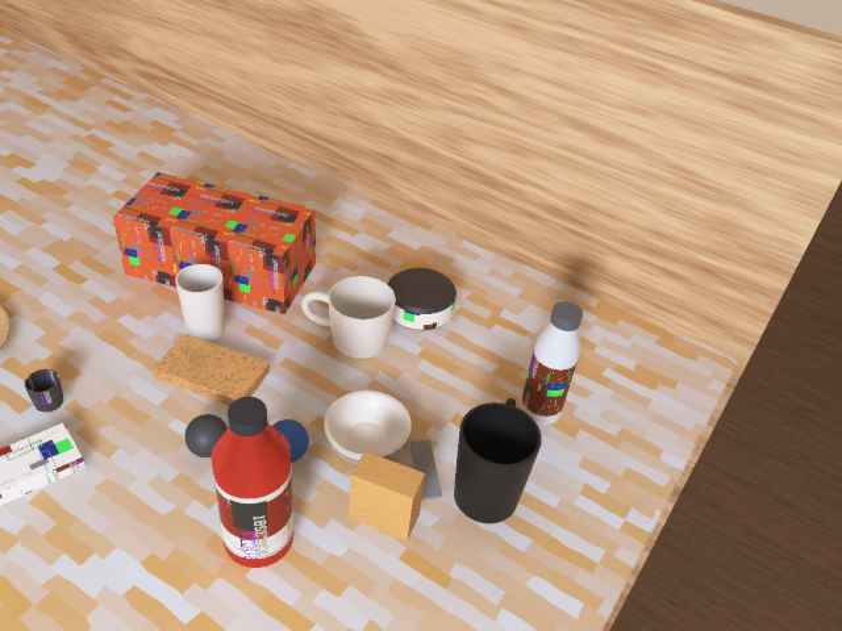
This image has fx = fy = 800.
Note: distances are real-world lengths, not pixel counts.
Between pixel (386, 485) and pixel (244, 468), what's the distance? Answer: 13.9 cm
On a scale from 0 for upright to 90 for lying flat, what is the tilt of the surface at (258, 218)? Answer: 90°
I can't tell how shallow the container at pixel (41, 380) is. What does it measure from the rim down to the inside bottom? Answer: 3.0 cm
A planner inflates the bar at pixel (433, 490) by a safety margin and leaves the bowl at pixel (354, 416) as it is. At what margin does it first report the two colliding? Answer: 1.2 cm
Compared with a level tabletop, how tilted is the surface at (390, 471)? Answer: 0°
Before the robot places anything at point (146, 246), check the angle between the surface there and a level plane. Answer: 90°
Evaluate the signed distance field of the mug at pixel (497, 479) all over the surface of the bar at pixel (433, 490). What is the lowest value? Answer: 1.2 cm
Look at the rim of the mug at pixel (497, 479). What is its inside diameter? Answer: 6.9 cm
